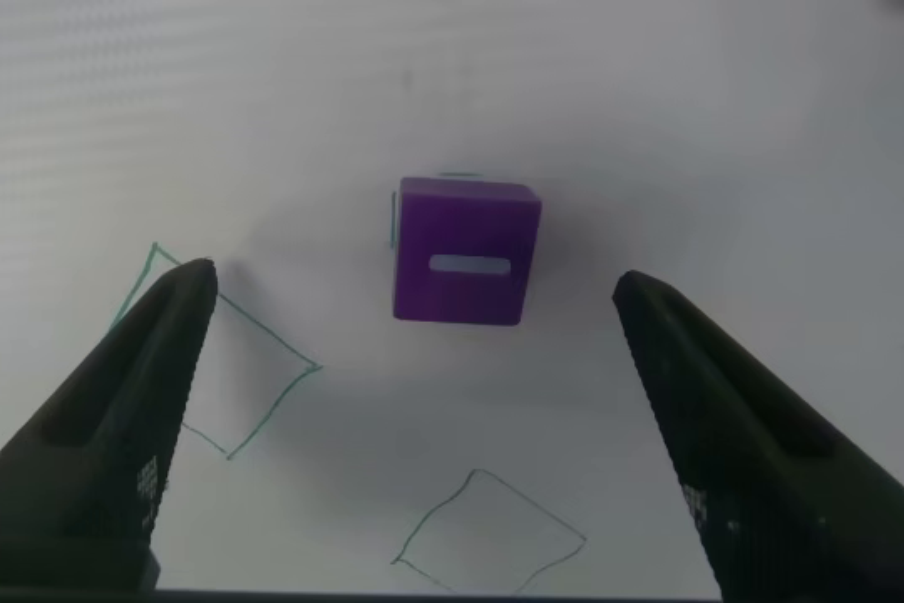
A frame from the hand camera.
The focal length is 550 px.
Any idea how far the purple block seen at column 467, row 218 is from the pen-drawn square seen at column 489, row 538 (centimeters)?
12 cm
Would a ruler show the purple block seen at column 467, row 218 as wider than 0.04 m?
no
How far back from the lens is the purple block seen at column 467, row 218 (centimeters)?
11 cm
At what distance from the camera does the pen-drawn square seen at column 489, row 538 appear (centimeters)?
18 cm
